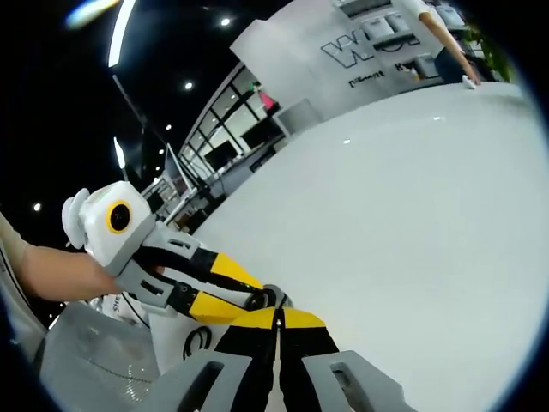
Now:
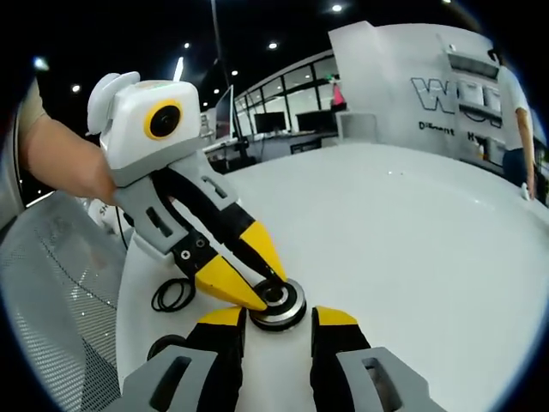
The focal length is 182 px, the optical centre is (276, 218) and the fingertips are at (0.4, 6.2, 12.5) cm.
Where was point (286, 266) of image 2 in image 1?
[260, 276]
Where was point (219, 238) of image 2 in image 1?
[202, 279]
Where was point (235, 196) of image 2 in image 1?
[196, 242]
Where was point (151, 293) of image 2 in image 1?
[180, 351]
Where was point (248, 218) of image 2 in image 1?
[211, 254]
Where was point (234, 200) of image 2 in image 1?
[197, 246]
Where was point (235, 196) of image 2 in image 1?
[197, 243]
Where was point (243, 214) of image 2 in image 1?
[206, 253]
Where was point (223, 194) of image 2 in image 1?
[188, 245]
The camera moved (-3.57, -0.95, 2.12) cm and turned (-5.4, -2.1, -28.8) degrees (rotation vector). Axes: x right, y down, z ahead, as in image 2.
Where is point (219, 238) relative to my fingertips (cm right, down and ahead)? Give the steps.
In image 1: (202, 279)
Lens distortion: too large to triangulate
Estimated depth ≈ 13.5 cm
Right of the camera ≈ -4.4 cm
Down from the camera ≈ 1.5 cm
Offset = (right, down, depth) - fingertips = (-4.4, 1.5, 13.5) - (0.4, 6.2, 12.5) = (-4.8, -4.7, 1.0) cm
Between the fingers? no
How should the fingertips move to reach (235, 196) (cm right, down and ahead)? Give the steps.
In image 1: (196, 242)
Lens distortion: too large to triangulate
Estimated depth ≈ 13.7 cm
Right of the camera = (x - centre x) * depth / focal length = (235 - 276) * 13.7 / 182 = -3.1 cm
Down from the camera = (y - centre y) * depth / focal length = (196 - 218) * 13.7 / 182 = -1.7 cm
Offset = (right, down, depth) - fingertips = (-3.1, -1.7, 13.7) - (0.4, 6.2, 12.5) = (-3.5, -7.9, 1.2) cm
Between the fingers? no
